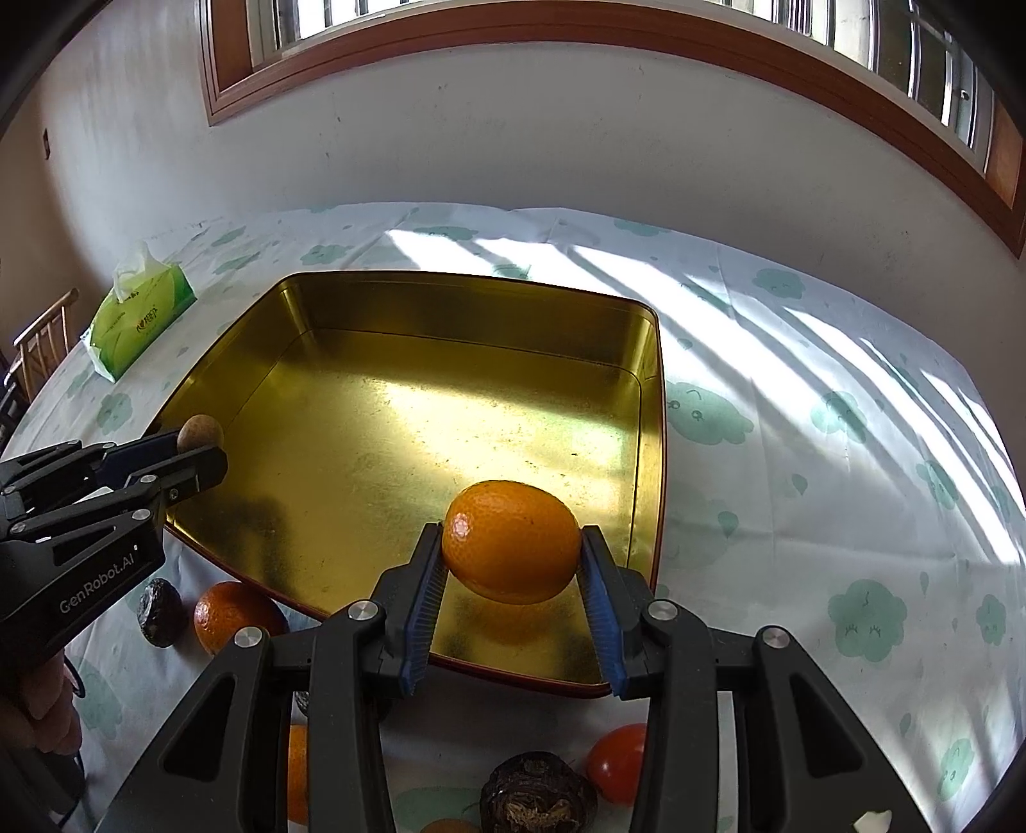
Q: Identify the one closer to the camera: the red tomato or the cloud-print tablecloth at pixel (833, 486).
A: The red tomato.
Q: What width must the gripper clear to close on the glossy orange?
A: 3.9cm.
Q: Work out how far the glossy orange is from the camera's viewpoint.
A: 9.6cm.
